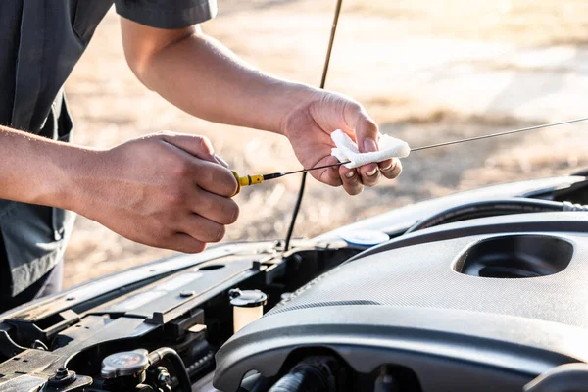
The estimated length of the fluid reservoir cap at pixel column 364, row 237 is six centimetres.
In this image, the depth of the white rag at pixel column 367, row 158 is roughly one hundred nineteen centimetres.
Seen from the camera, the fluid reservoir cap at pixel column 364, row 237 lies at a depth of one hundred thirty-eight centimetres.
